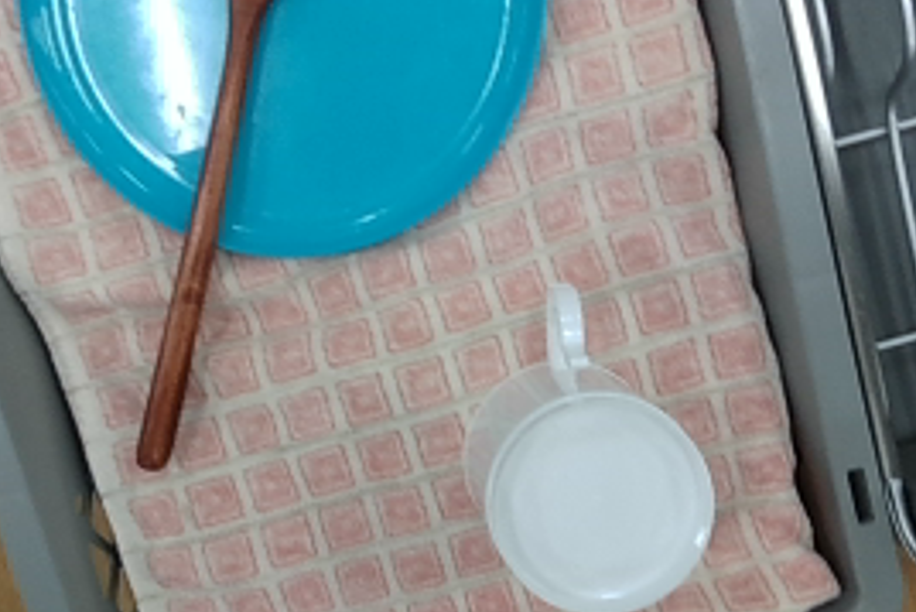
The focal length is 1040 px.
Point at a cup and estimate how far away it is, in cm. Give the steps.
Pixel: (589, 483)
Edges: (492, 533), (654, 407)
Apparent size = √((654 - 492)² + (533 - 407)²) = 205 px
Physical size ≈ 6.1 cm
Distance = focal length · physical size / apparent size = 1040 · 6.1 / 205 = 30.9 cm
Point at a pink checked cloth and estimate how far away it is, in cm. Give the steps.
Pixel: (326, 589)
Edges: (60, 374), (738, 212)
Apparent size = √((738 - 60)² + (374 - 212)²) = 697 px
Physical size ≈ 25.4 cm
Distance = focal length · physical size / apparent size = 1040 · 25.4 / 697 = 37.9 cm
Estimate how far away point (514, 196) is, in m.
0.368
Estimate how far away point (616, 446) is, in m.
0.308
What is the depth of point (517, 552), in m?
0.310
